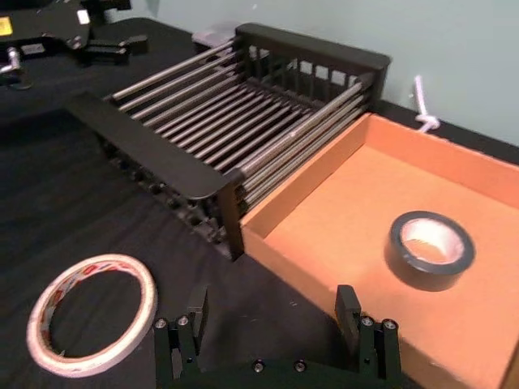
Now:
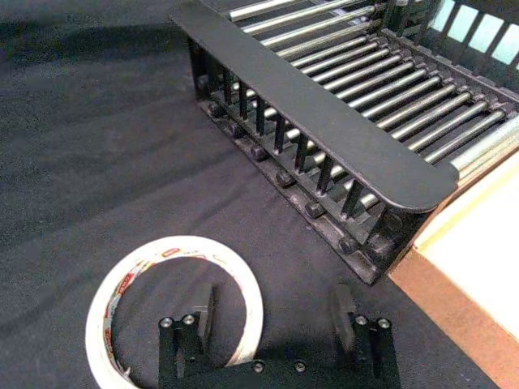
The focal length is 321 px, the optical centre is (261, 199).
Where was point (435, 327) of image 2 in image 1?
[276, 277]
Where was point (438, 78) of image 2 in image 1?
[288, 107]
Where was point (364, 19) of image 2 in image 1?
[233, 72]
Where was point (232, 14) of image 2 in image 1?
[115, 95]
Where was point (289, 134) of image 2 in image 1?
hidden
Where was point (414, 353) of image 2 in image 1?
[261, 296]
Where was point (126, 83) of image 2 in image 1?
[51, 156]
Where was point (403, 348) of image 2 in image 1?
[253, 295]
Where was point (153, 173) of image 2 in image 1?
[76, 219]
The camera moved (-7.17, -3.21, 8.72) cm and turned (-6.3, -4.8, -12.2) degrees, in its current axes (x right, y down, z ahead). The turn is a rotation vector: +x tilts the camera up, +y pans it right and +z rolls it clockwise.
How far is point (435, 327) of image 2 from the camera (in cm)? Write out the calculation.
Match in image 1: (276, 277)
Lens distortion: small
With the camera's turn undone = (276, 277) rotated by (6.3, 4.8, 12.2) degrees = (289, 245)
Parallax in x = 289 - 435 = -146 px
Pixels from centre = 289 - 261 = 28 px
Depth = (focal length * move right - pixels from centre * move ahead) / parallax = (321 * (-7.17) - 28 * 8.72) / (-146) = (-2301.57 - 244.16) / (-146) = -2545.73 / (-146) = 17.4 cm
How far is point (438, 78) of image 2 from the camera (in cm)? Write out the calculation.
Match in image 1: (288, 107)
Lens distortion: small
With the camera's turn undone = (288, 107) rotated by (6.3, 4.8, 12.2) degrees = (341, 77)
Parallax in x = 341 - 438 = -97 px
Pixels from centre = 341 - 261 = 80 px
Depth = (focal length * move right - pixels from centre * move ahead) / parallax = (321 * (-7.17) - 80 * 8.72) / (-97) = (-2301.57 - 697.6) / (-97) = -2999.17 / (-97) = 30.9 cm
